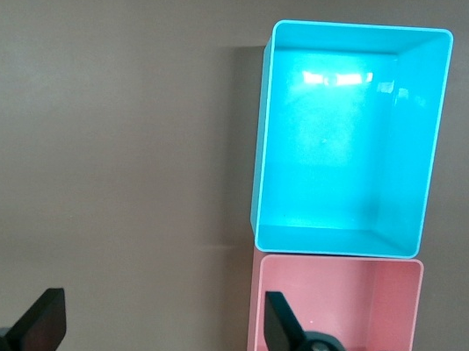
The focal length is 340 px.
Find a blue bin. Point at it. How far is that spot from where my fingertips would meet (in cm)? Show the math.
Where the fingertips would meet: pixel (167, 297), depth: about 16.4 cm
Blue bin: pixel (352, 96), depth: about 56.0 cm
Ahead = object depth - fingertip depth = 56.0 - 16.4 = 39.6 cm
Right of the fingertips: about 28.0 cm
Down from the fingertips: about -18.9 cm
Total distance = sqrt(ahead^2 + right^2 + down^2) = sqrt(39.6^2 + 28.0^2 + (-18.9)^2) = 52.1 cm
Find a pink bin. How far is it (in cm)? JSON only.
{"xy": [360, 300], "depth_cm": 60.7}
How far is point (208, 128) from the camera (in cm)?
56.7
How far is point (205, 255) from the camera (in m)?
0.600
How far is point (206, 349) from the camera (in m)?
0.626
